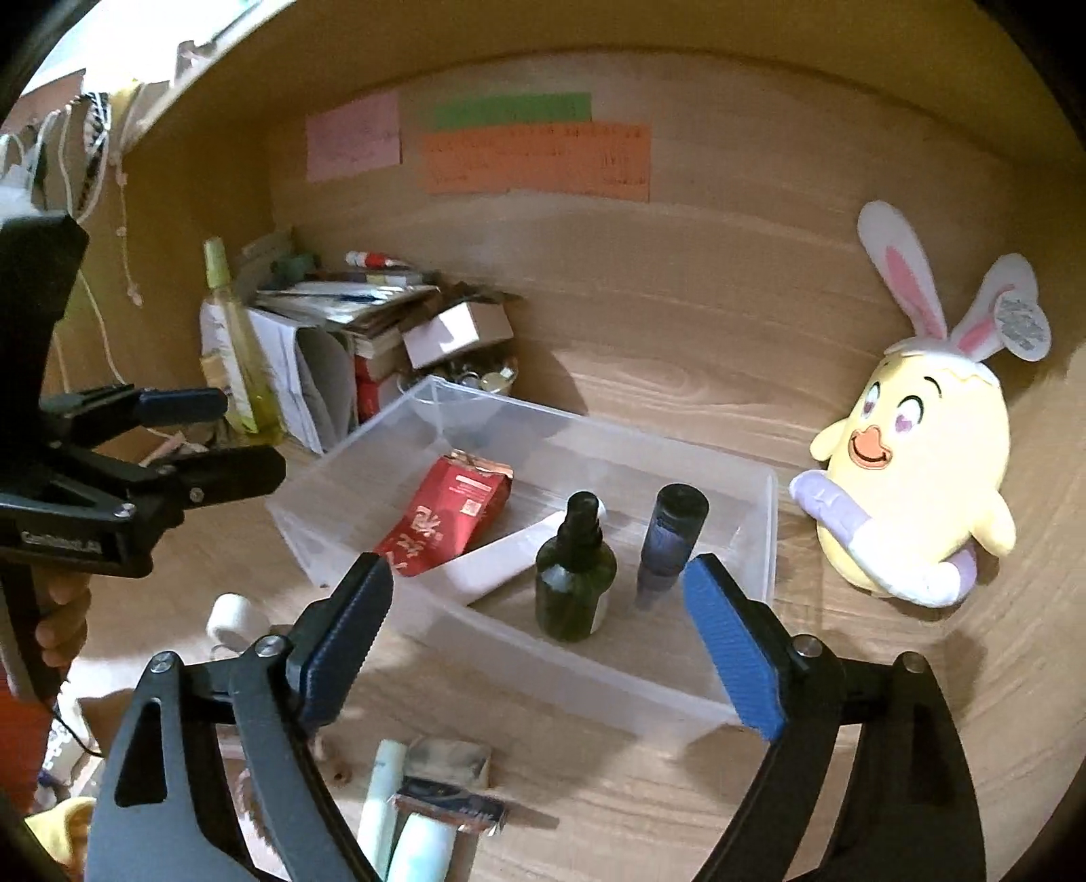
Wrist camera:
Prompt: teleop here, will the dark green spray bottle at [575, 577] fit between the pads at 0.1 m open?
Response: Yes

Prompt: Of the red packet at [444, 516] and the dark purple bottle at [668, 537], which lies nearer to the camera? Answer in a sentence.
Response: Of the red packet at [444, 516] and the dark purple bottle at [668, 537], the one in front from the camera's view is the dark purple bottle.

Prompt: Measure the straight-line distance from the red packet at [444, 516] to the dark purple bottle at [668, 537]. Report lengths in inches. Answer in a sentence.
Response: The real-world distance between the red packet at [444, 516] and the dark purple bottle at [668, 537] is approximately 6.1 in.

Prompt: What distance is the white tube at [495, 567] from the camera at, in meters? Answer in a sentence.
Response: The white tube at [495, 567] appears at a camera distance of 0.253 m.

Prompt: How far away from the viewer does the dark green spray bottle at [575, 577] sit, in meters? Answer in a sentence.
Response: The dark green spray bottle at [575, 577] has a depth from the camera of 0.196 m.

